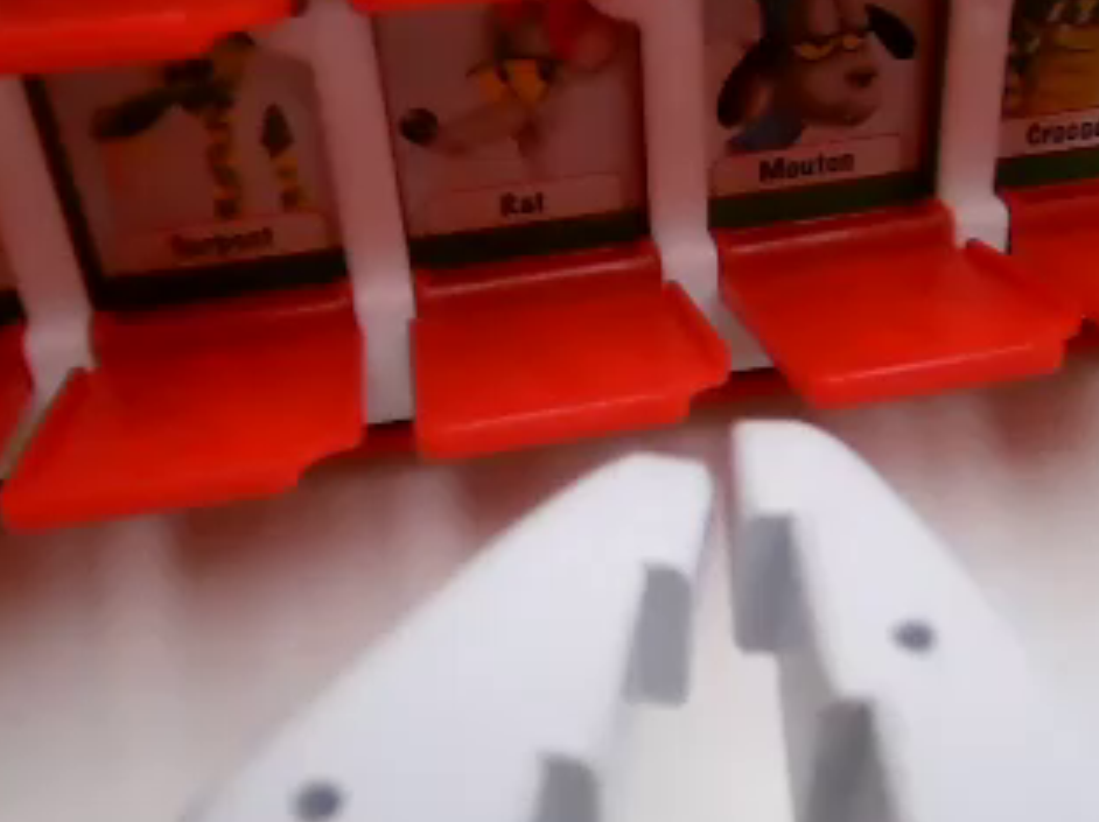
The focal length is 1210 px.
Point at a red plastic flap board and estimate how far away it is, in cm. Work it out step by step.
Position in the image: (572, 348)
Endpoints: (414, 369), (709, 328)
Apparent span = sqrt((709 - 414)^2 + (369 - 328)^2) = 298 px
Physical span ≈ 2.8 cm
Distance from the camera = focal length * physical span / apparent span = 1210 * 2.8 / 298 = 11.4 cm
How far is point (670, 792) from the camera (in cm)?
12.5
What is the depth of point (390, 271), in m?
0.12
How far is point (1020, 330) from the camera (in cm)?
10.8
